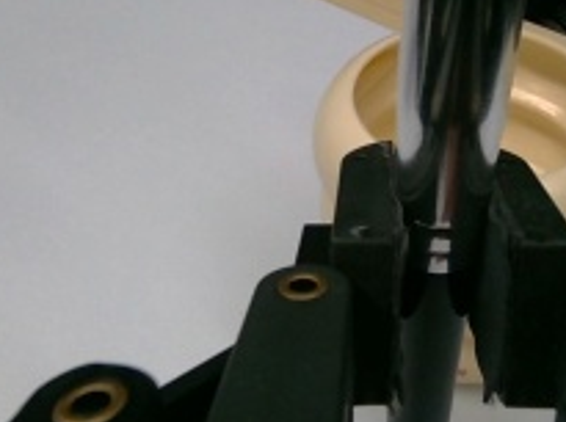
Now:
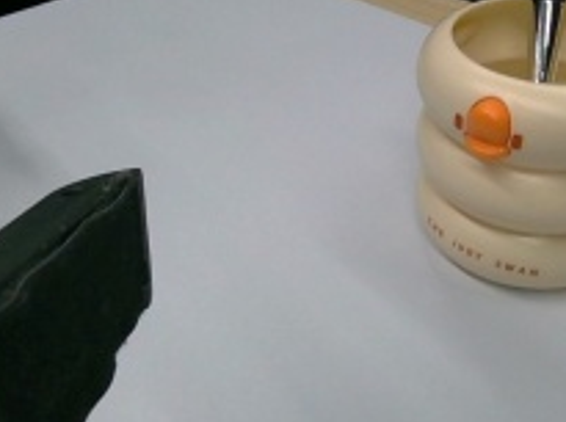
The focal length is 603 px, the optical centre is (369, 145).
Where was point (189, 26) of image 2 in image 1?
[83, 19]
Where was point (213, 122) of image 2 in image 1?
[102, 152]
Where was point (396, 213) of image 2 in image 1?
hidden
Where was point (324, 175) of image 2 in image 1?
[227, 222]
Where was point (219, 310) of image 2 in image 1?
hidden
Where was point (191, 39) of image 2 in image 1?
[85, 38]
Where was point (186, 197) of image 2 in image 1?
[61, 257]
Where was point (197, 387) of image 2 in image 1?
out of view
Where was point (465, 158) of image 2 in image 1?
hidden
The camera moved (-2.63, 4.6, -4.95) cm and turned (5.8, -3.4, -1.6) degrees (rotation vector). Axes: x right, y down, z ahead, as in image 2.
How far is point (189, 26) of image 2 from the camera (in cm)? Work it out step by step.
Same point in image 1: (83, 19)
Lens distortion: small
Without the rotation = (83, 19) rotated by (-5.8, 3.4, 1.6) degrees = (132, 77)
Disparity in x = 132 − 189 = -57 px
Pixels from centre = 132 − 369 = -237 px
Depth = (focal length × move right − pixels from centre × move ahead) / disparity = (603 × (-2.63) − (-237) × (-4.95)) / (-57) = (-1585.89 − 1173.15) / (-57) = -2759.04 / (-57) = 48.4 cm
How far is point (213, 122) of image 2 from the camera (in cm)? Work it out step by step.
Same point in image 1: (102, 152)
Lens distortion: small
Without the rotation = (102, 152) rotated by (-5.8, 3.4, 1.6) degrees = (141, 206)
Disparity in y = 206 − 122 = 84 px
Pixels from centre = 206 − 145 = 61 px
Depth = (focal length × move down − pixels from centre × move ahead) / disparity = (603 × 4.6 − 61 × (-4.95)) / 84 = (2773.8 − (-301.95)) / 84 = 3075.75 / 84 = 36.6 cm
